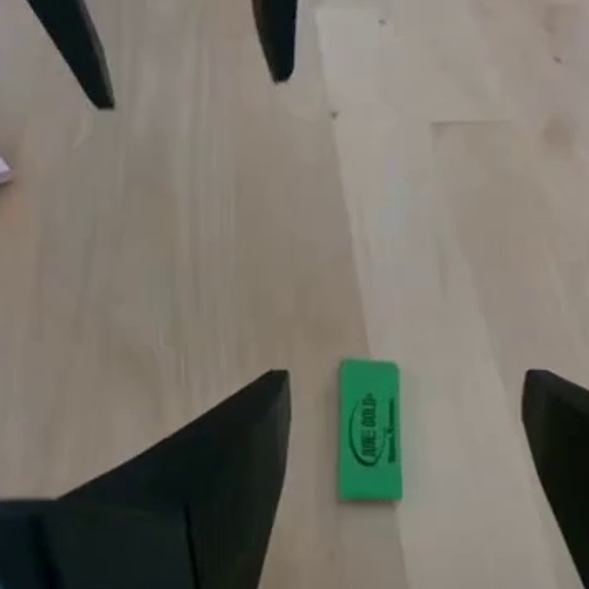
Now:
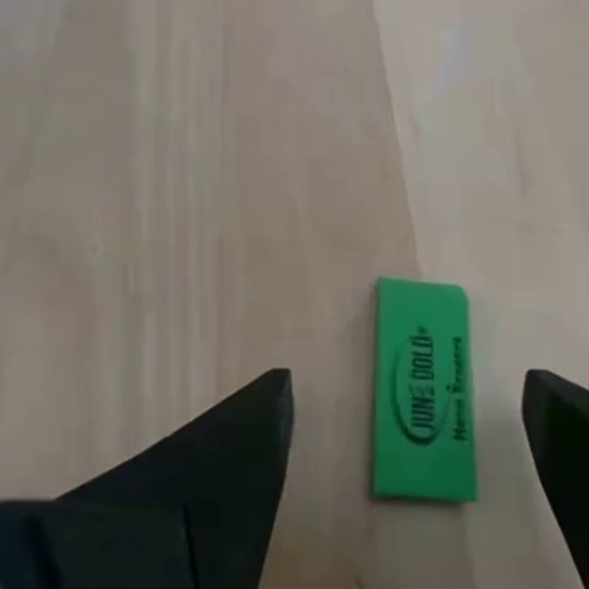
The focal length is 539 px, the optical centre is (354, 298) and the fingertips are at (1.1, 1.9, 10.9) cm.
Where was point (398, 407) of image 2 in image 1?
[353, 443]
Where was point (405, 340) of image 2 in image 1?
[358, 401]
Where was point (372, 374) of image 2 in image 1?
[337, 423]
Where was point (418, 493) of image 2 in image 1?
[367, 496]
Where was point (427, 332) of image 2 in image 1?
[372, 396]
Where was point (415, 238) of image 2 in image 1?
[366, 329]
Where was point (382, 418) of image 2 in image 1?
[343, 451]
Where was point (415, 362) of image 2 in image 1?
[364, 415]
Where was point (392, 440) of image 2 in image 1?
[350, 464]
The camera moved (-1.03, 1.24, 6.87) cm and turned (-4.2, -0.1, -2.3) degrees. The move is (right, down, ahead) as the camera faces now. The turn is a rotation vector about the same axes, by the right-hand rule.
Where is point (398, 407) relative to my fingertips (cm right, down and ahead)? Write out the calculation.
Same point in image 1: (353, 443)
Lens distortion: small
Without the rotation = (353, 443) rotated by (4.2, 0.1, 2.3) degrees = (349, 401)
Parallax in x = 349 - 398 = -49 px
Pixels from centre = 349 - 354 = -5 px
Depth = (focal length × move right - pixels from centre × move ahead) / parallax = (539 × (-1.03) - (-5) × 6.87) / (-49) = (-555.17 - (-34.35)) / (-49) = -520.82 / (-49) = 10.6 cm
Right of the camera = (x - centre x) × depth / focal length = (398 - 354) × 10.6 / 539 = 0.9 cm
Down from the camera = (y - centre y) × depth / focal length = (407 - 298) × 10.6 / 539 = 2.1 cm
Offset = (right, down, depth) - fingertips = (0.9, 2.1, 10.6) - (1.1, 1.9, 10.9) = (-0.2, 0.2, -0.3) cm
Between the fingers? yes
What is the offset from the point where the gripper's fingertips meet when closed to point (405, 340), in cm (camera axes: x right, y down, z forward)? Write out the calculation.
Same point in image 1: (358, 401)
Lens distortion: small
Without the rotation = (358, 401) rotated by (4.2, 0.1, 2.3) degrees = (356, 361)
Parallax in x = 356 - 405 = -49 px
Pixels from centre = 356 - 354 = 2 px
Depth = (focal length × move right - pixels from centre × move ahead) / parallax = (539 × (-1.03) - 2 × 6.87) / (-49) = (-555.17 - 13.74) / (-49) = -568.91 / (-49) = 11.6 cm
Right of the camera = (x - centre x) × depth / focal length = (405 - 354) × 11.6 / 539 = 1.1 cm
Down from the camera = (y - centre y) × depth / focal length = (340 - 298) × 11.6 / 539 = 0.9 cm
Offset = (right, down, depth) - fingertips = (1.1, 0.9, 11.6) - (1.1, 1.9, 10.9) = (0.0, -1.0, 0.7) cm
Between the fingers? maybe
